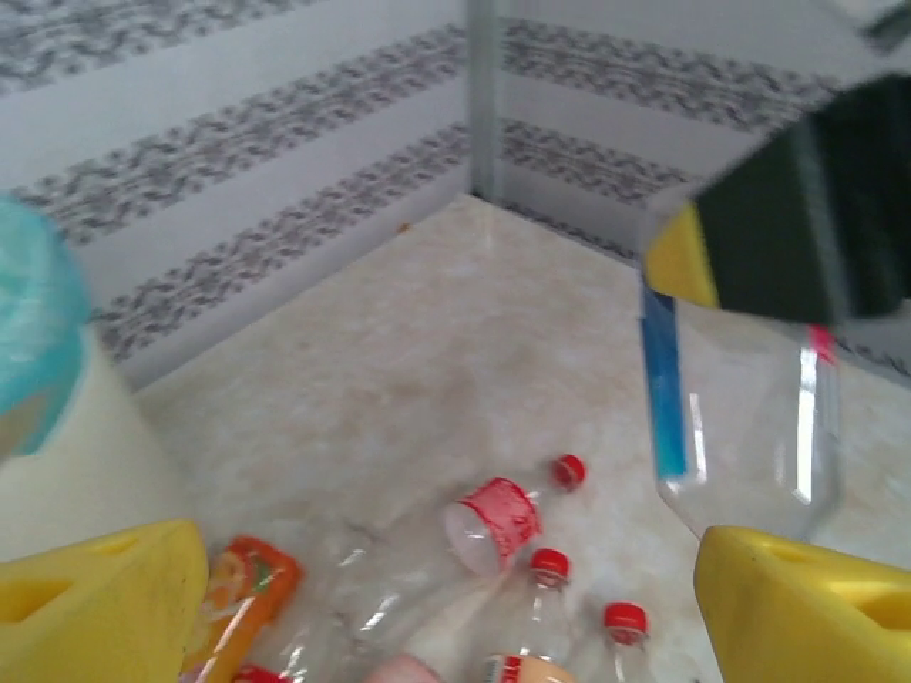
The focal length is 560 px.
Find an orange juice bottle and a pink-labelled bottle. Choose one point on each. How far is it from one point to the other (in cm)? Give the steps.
Orange juice bottle: pixel (254, 579), depth ≈ 39.8 cm
Pink-labelled bottle: pixel (510, 660), depth ≈ 35.0 cm
Offset across the image ≈ 18.1 cm
Depth offset = 39.8 - 35.0 = 4.8 cm
Total distance = √(offset across the image² + depth offset²) = √(18.1² + 4.8²) = 18.7 cm
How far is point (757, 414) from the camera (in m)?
0.188
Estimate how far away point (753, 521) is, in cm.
18.9
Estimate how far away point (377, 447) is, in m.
0.544
